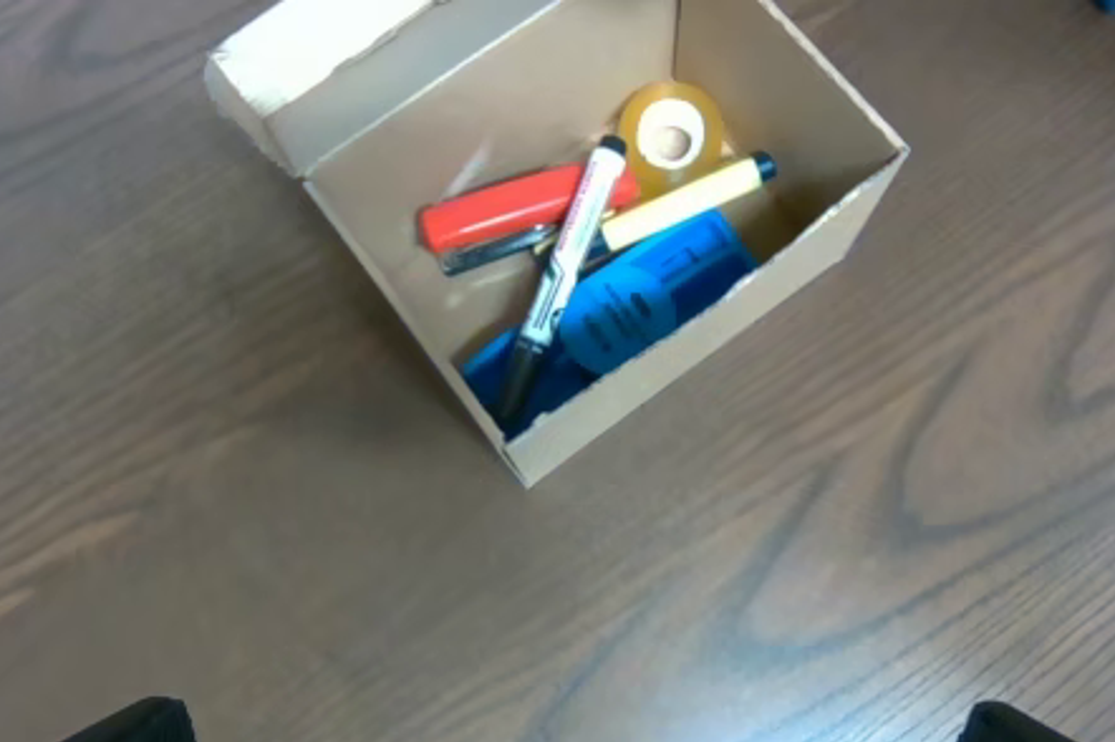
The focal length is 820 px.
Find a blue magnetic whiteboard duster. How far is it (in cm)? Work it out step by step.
Location: (679, 268)
Endpoints: (563, 349), (735, 235)
Apparent size = √((735 − 563)² + (349 − 235)²) = 206 px
Real size ≈ 9.7 cm
Depth = focal length × real size / apparent size = 820 × 9.7 / 206 = 38.6 cm
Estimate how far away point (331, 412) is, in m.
0.399
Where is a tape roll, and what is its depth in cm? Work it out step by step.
Location: (669, 127)
Endpoints: (628, 148), (719, 118)
Apparent size = √((719 − 628)² + (148 − 118)²) = 96 px
Real size ≈ 4.7 cm
Depth = focal length × real size / apparent size = 820 × 4.7 / 96 = 40.1 cm
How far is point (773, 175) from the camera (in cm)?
38.4
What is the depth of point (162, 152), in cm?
43.4
